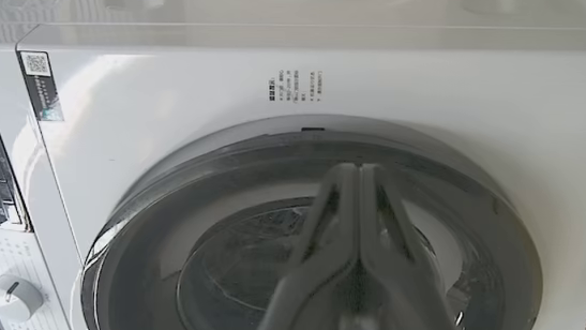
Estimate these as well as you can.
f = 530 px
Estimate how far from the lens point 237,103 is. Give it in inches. 17.9
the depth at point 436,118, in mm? 454
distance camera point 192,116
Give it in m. 0.465
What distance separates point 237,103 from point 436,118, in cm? 17.6
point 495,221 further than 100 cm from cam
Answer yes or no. no
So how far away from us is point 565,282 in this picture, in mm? 574
